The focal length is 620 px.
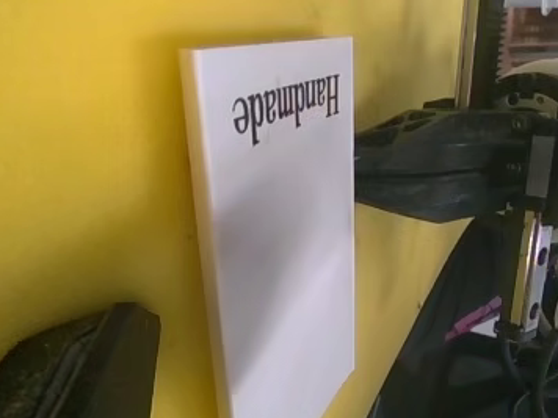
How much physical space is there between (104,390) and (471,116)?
0.427ft

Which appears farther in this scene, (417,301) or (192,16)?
(417,301)

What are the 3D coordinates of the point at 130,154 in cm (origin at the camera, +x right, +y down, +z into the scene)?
(-2.1, -0.8, 8.9)

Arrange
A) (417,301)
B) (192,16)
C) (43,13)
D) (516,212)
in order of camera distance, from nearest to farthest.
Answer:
(43,13), (192,16), (516,212), (417,301)

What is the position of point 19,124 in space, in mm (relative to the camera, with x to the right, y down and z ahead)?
(-30, -10, 73)

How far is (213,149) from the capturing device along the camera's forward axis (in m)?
0.094

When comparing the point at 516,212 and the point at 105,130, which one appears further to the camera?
the point at 516,212

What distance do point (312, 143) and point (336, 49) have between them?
0.022 metres

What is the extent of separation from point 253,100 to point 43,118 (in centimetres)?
3.7

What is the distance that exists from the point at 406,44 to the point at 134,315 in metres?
0.179

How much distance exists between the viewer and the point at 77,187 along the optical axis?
81 millimetres

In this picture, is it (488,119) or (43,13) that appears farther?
(488,119)

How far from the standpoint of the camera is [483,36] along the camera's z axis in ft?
0.650

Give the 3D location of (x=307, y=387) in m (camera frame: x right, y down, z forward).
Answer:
(0.006, 0.041, 0.137)

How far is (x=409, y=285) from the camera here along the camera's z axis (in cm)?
28.8

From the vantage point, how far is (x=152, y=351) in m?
0.091

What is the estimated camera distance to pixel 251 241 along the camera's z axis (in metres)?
0.106

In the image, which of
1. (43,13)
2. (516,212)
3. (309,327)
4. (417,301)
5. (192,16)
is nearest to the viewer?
(43,13)

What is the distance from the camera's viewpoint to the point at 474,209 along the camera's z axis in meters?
0.177

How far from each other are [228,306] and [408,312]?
0.701 feet

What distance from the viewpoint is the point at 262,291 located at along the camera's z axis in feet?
0.365

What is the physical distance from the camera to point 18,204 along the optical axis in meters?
0.074
